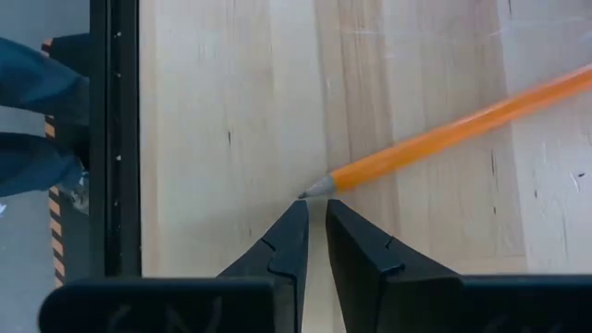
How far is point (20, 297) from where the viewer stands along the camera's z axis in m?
1.029

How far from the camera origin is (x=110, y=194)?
0.382ft

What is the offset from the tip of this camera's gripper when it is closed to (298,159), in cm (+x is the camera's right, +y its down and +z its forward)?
(-0.9, -2.1, 0.4)

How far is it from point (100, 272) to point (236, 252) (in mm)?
52

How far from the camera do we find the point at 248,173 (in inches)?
4.49

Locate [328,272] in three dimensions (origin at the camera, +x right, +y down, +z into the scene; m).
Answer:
(0.012, 0.039, 0.110)

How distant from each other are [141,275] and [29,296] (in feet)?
4.318

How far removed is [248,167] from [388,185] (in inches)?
2.08

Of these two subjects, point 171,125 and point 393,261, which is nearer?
point 393,261

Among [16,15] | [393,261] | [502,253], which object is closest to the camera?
[393,261]

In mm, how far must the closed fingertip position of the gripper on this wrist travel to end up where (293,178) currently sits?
18

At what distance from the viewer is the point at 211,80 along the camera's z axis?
11.8 cm

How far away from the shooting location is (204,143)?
116mm

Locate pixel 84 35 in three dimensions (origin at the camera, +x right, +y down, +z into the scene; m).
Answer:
(-0.726, -0.452, 1.028)

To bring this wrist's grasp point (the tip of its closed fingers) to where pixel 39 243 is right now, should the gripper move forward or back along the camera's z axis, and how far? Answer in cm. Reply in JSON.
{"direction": "forward", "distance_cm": 92.9}

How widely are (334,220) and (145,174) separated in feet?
0.246

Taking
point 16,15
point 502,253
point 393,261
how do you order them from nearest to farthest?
point 393,261 → point 502,253 → point 16,15

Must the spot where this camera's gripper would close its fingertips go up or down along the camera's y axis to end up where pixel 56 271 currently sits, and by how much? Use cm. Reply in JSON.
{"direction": "down", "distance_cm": 33.5}

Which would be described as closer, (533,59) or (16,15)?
(533,59)

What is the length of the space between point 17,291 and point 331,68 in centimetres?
141.7

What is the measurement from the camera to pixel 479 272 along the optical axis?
0.352 feet

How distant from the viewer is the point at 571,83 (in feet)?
0.363

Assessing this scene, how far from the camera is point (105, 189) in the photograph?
0.116m

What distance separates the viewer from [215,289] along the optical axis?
34 millimetres

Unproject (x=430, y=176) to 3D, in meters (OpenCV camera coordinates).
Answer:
(0.050, 0.004, 0.111)

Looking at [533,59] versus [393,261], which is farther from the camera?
[533,59]

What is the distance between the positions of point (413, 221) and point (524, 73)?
0.231 feet
